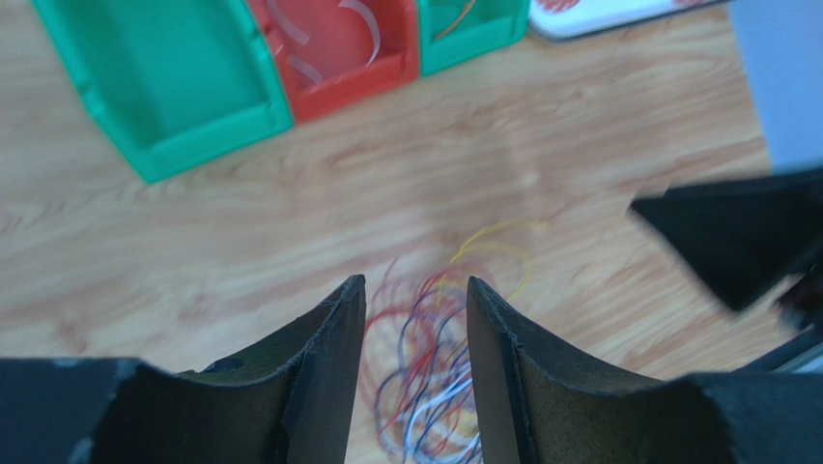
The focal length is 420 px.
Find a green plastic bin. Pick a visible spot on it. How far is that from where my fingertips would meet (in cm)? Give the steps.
Where the fingertips would meet: at (414, 287), depth ≈ 14.9 cm
Green plastic bin: at (170, 65), depth ≈ 34.4 cm
Ahead = object depth - fingertip depth = 34.4 - 14.9 = 19.5 cm
Right of the fingertips ≈ -20.6 cm
Down from the fingertips ≈ -16.0 cm
Total distance = √(ahead² + right² + down²) = √(19.5² + (-20.6)² + (-16.0)²) = 32.6 cm
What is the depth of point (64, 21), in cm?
26.3
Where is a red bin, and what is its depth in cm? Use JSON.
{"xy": [344, 43], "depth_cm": 38.7}
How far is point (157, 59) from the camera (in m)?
0.342
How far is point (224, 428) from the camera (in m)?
0.048
